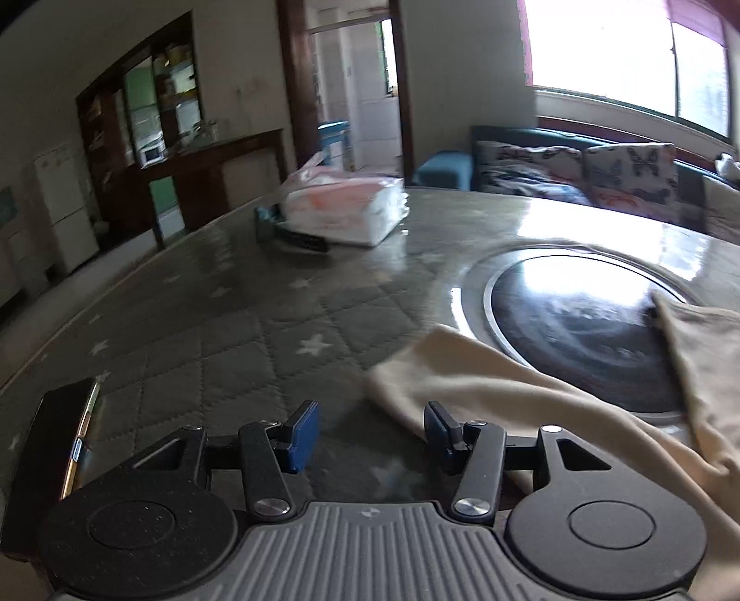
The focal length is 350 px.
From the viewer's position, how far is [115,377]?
22.9 cm

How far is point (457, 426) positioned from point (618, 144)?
210.6cm

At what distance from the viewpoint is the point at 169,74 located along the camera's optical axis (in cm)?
202.7

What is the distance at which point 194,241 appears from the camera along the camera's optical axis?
48.1cm

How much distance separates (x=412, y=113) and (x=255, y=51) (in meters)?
1.247

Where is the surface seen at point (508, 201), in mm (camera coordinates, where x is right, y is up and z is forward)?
(220, 200, 498)

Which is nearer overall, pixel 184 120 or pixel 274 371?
pixel 274 371

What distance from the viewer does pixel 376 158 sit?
4.027 metres

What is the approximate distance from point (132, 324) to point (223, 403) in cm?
18.7

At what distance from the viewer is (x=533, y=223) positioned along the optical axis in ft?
1.359

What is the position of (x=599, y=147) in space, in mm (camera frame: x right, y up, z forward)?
(1255, 986, 1398)

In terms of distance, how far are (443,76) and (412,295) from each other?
6.581 ft

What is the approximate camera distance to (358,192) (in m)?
0.359

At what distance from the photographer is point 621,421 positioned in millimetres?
145

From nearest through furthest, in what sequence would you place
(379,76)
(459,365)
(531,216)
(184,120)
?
(459,365)
(531,216)
(184,120)
(379,76)

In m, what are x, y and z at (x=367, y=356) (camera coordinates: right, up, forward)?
(-0.003, -0.021, 0.229)

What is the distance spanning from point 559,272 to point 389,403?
9.44 inches

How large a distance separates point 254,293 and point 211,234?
10.16 inches

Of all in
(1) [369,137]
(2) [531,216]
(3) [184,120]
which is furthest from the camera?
(1) [369,137]

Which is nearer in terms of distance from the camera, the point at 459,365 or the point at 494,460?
the point at 494,460

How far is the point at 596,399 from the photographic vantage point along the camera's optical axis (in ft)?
0.530

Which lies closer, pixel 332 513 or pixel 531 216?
pixel 332 513

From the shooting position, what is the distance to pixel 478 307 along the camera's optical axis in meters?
0.268
